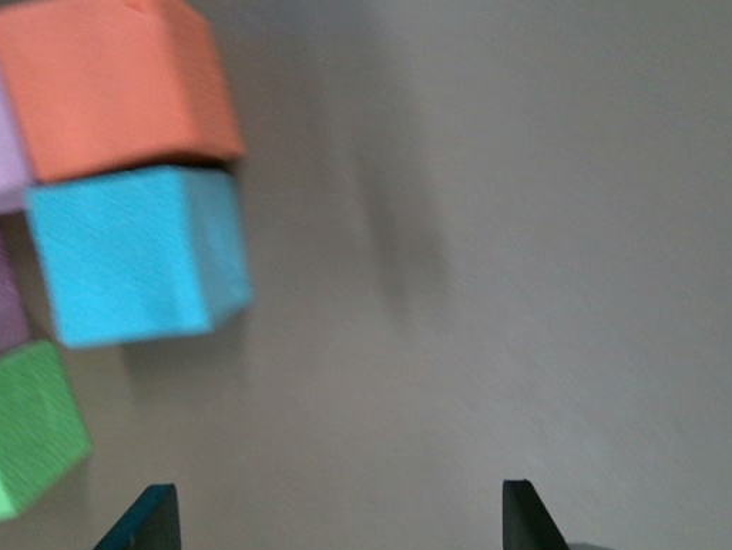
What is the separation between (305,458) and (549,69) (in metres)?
0.214

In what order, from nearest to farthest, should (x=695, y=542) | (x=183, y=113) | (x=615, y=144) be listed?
(x=183, y=113), (x=615, y=144), (x=695, y=542)

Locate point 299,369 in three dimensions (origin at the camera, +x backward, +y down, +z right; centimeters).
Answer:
(-26.7, 4.6, -3.2)

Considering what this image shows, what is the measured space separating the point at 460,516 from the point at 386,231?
14.7 cm

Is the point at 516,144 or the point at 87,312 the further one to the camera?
the point at 516,144

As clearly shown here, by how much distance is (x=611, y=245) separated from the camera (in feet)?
0.814

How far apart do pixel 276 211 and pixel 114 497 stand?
0.566 ft

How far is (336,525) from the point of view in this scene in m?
0.277

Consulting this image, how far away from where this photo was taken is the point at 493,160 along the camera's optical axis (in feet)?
0.809

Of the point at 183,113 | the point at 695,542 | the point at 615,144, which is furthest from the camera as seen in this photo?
the point at 695,542

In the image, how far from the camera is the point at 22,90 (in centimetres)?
19.6

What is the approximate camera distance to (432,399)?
26.4 centimetres

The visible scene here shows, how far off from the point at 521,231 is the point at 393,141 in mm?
71

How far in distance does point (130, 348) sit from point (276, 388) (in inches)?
2.95

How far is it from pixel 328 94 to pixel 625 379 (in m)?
0.191

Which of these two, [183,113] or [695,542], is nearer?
[183,113]

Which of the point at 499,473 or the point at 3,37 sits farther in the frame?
the point at 499,473

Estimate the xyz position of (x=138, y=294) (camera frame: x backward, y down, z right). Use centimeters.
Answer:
(-20.5, 0.7, -8.4)

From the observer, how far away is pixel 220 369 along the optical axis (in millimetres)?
270

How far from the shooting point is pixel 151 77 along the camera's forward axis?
19.2 centimetres

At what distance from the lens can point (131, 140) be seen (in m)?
0.196

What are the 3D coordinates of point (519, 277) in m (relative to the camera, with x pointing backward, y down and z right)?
(-0.253, 0.001, 0.071)

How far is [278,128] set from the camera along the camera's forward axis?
0.251 meters
